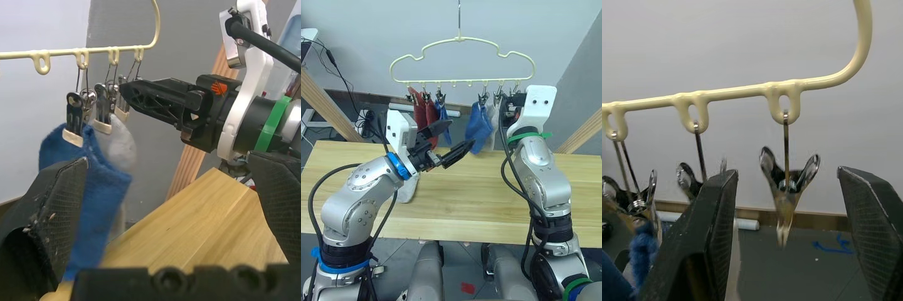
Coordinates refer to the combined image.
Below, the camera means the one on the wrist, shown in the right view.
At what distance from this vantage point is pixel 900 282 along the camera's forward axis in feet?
0.20

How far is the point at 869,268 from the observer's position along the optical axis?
0.07 m

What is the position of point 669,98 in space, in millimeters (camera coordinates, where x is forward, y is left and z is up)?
(178, 59, 37)

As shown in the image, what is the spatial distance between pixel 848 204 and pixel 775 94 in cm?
9.3

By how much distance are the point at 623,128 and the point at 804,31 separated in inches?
23.81

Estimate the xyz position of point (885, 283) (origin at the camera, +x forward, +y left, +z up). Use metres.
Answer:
(0.065, -0.037, -0.037)

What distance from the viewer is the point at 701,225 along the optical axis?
6.6 cm

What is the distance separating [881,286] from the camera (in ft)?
0.22

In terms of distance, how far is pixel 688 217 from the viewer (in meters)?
0.07

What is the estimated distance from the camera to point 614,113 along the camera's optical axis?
7.28 inches

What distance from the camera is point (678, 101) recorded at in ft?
0.58

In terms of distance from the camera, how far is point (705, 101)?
0.18 meters

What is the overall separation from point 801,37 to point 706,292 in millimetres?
708

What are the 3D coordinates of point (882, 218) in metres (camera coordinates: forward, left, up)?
(0.066, -0.037, -0.019)

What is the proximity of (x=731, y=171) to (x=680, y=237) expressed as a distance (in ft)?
0.12

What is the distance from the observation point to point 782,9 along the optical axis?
2.104 ft
